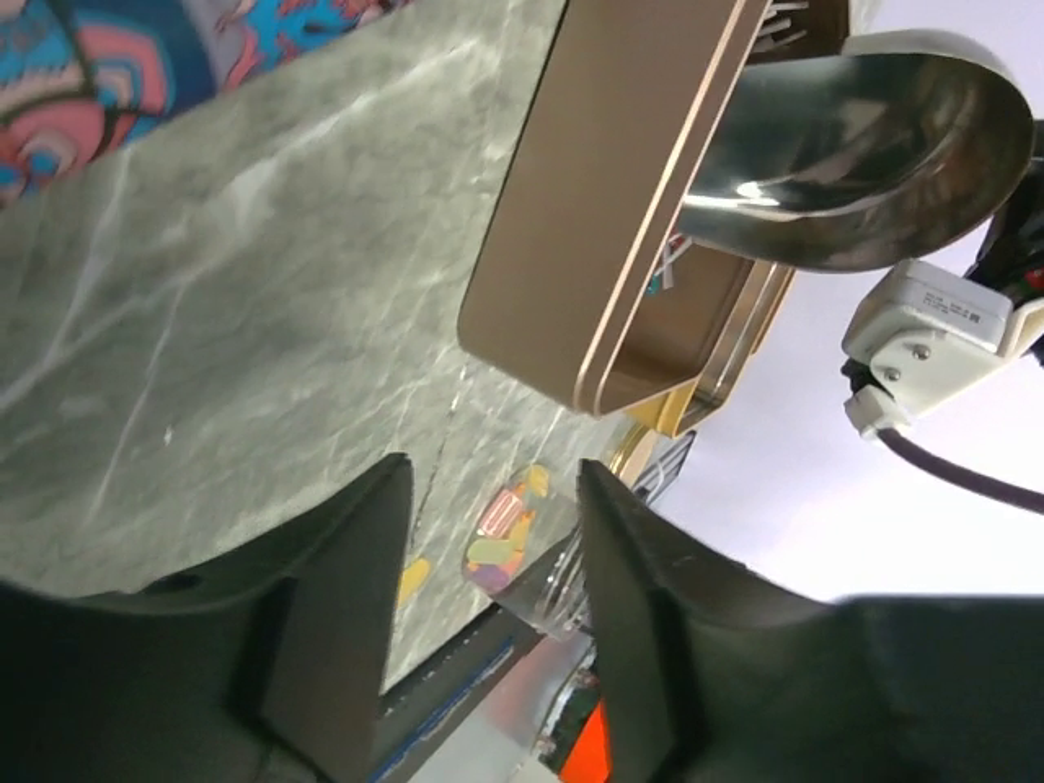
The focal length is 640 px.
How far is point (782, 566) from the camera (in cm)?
86.6
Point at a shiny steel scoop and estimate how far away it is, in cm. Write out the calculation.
Position in the image: (860, 159)
Opposite edges: (841, 53), (867, 270)
Size in pixels = √((867 - 841)² + (270 - 53)²) = 219 px
Physical size ≈ 10.9 cm
Distance from the camera = focal length · physical size / size in pixels = 640 · 10.9 / 219 = 31.9 cm
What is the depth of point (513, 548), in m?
0.361
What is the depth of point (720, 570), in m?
0.083
